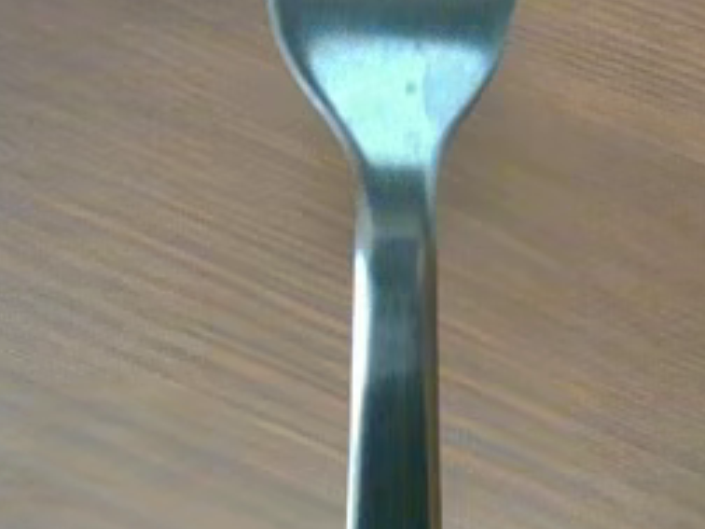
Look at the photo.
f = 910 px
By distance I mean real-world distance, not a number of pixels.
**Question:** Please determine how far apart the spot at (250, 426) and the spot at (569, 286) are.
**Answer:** approximately 93 mm

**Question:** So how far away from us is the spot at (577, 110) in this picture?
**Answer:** approximately 242 mm

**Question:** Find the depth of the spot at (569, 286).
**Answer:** approximately 238 mm

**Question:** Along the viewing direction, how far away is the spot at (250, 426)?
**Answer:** approximately 242 mm

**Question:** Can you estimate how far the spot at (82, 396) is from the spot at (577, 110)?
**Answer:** approximately 153 mm

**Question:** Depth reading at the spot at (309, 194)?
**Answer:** approximately 247 mm

